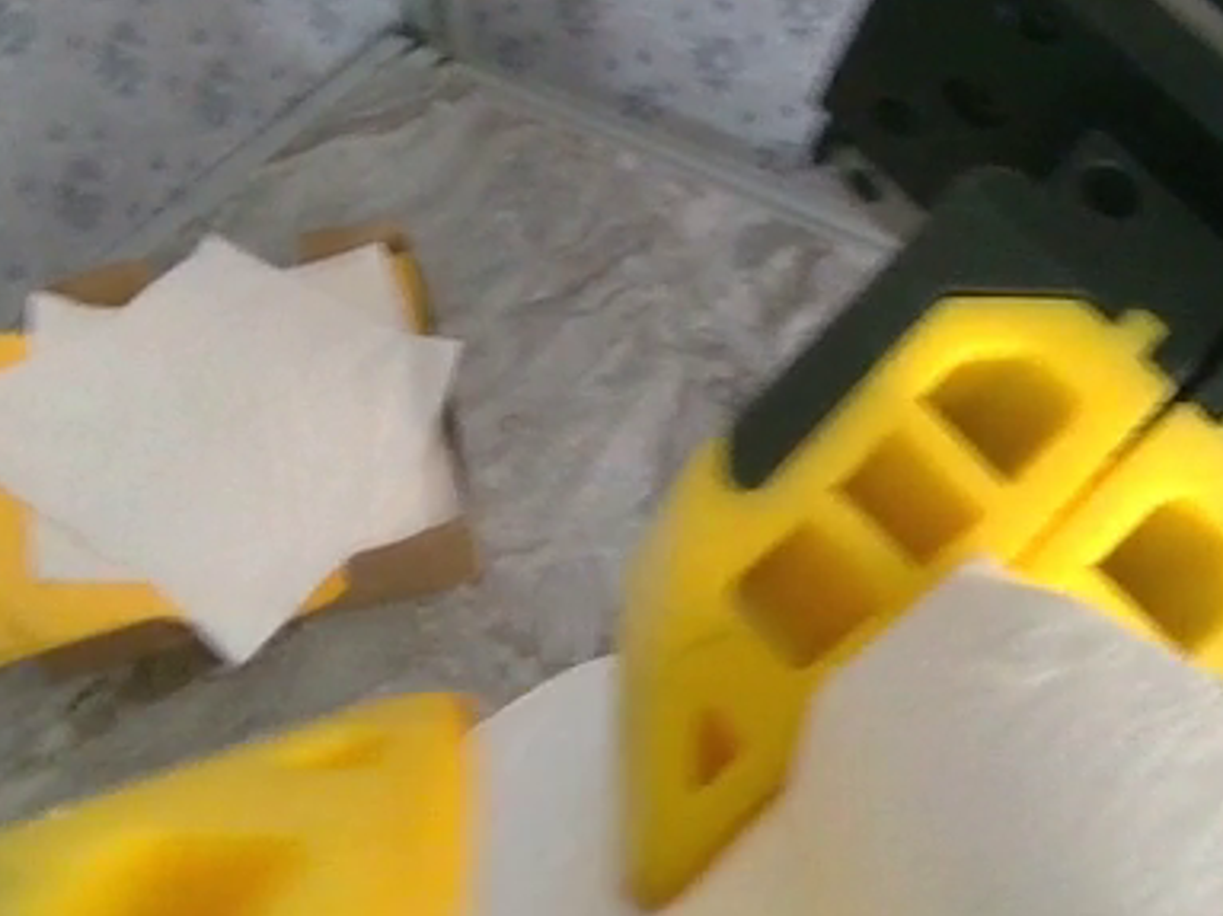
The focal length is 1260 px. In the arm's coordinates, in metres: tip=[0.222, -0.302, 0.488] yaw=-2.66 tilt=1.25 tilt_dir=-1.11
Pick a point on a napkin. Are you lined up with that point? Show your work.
Napkin: pixel (1138, 863)
Going straight down, the gripper lands at: (683, 810)
Offset right in the image ≈ 0.021 m
Offset up in the image ≈ -0.018 m
Image right, in the arm's axes = (cos(yaw), sin(yaw)) = (cos(-2.66), sin(-2.66)) = (-0.886, -0.463)
Image up, in the arm's axes = (-sin(yaw), cos(yaw)) = (0.463, -0.886)
Move = offset right × image right + offset up × image up = 0.021 × (-0.886, -0.463) + (-0.018) × (0.463, -0.886) = (-0.027, 0.006) m
New position = tip + move = (0.222, -0.302) + (-0.027, 0.006) = (0.195, -0.296) m
Length of the move = √((-0.027)² + 0.006²) = 0.028 m
Lined up (within 0.02 m)? 0.028 ≥ 0.02, so no
